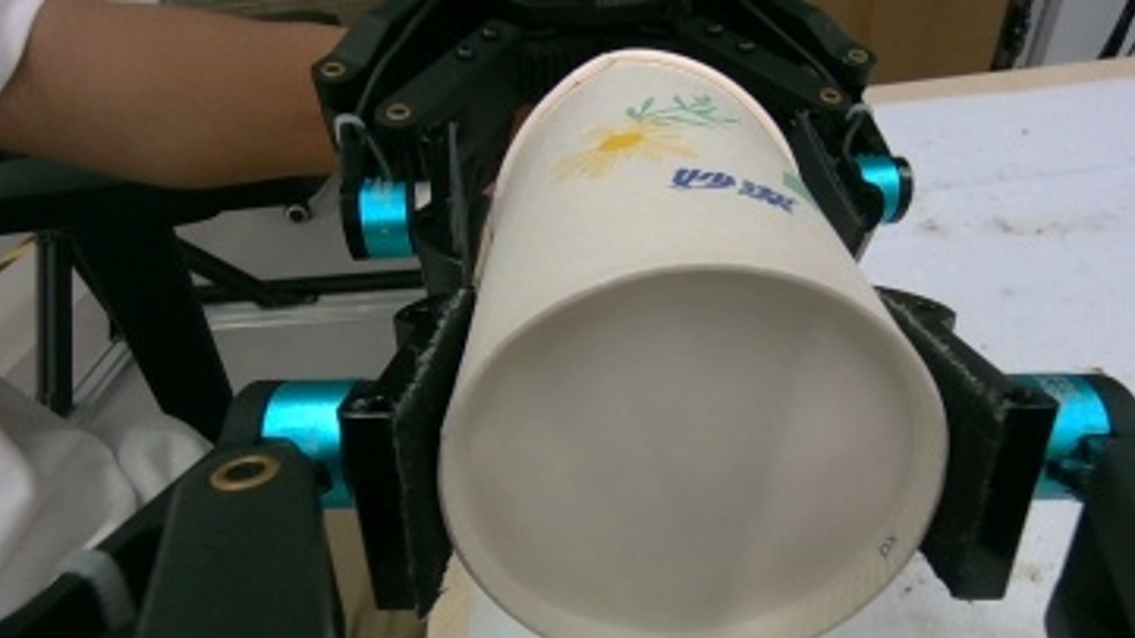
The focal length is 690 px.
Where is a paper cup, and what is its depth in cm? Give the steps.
Position in the image: (693, 432)
Opposite edges: (445, 508), (849, 259)
Apparent size = √((849 - 445)² + (508 - 259)²) = 475 px
Real size ≈ 5.3 cm
Depth = focal length · real size / apparent size = 690 · 5.3 / 475 = 7.7 cm
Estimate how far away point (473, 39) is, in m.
0.16
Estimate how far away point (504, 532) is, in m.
0.08
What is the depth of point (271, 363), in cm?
127.4
